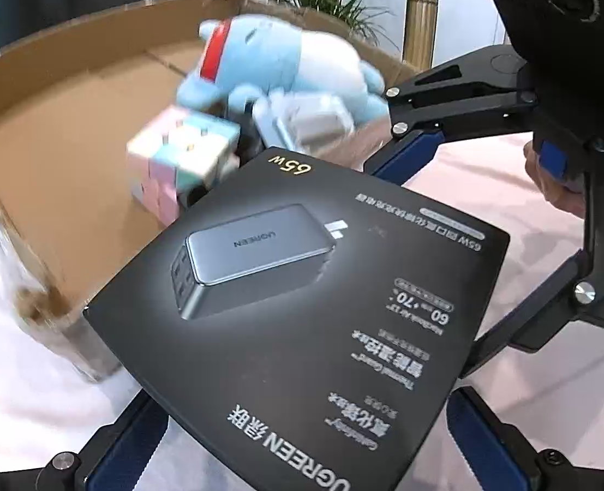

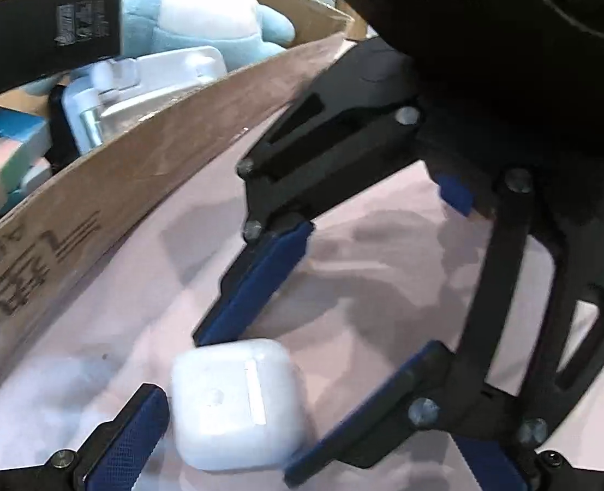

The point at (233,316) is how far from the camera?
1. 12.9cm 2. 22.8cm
1
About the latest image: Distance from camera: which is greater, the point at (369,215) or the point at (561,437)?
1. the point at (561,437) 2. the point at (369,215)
2
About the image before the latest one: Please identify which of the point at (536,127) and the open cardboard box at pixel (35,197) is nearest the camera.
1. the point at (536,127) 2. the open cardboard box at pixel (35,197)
1
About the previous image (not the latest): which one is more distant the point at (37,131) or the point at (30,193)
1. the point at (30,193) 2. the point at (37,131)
2
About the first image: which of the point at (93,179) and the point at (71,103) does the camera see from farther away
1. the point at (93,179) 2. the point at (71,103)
2
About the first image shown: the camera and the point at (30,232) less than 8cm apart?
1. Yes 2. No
2
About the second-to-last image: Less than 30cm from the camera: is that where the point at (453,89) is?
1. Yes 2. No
1
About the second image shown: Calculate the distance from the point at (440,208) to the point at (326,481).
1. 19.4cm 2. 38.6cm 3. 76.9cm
1
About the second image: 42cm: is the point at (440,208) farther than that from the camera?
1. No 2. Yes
1
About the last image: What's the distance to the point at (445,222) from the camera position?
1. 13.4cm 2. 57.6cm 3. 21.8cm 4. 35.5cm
3
